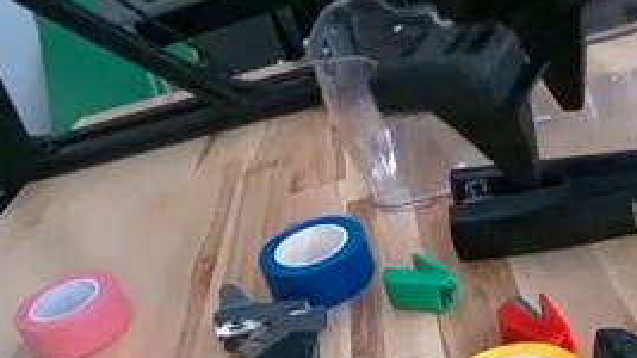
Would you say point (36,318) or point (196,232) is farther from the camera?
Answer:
point (196,232)
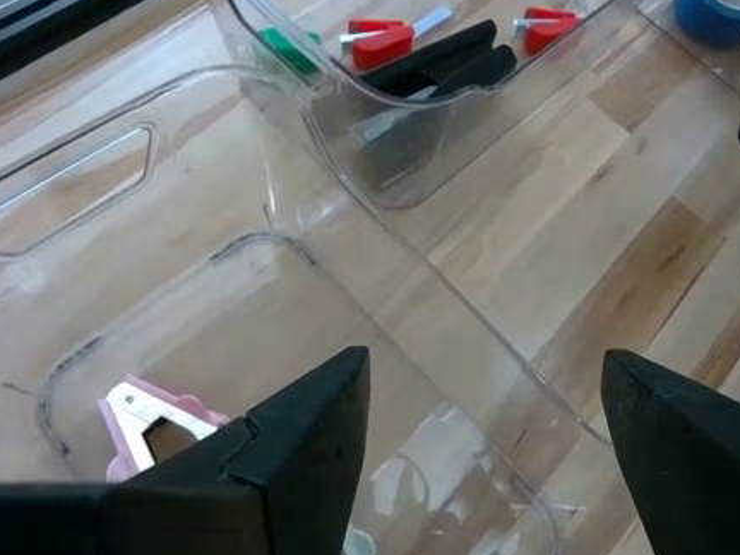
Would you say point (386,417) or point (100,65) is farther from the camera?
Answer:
point (100,65)
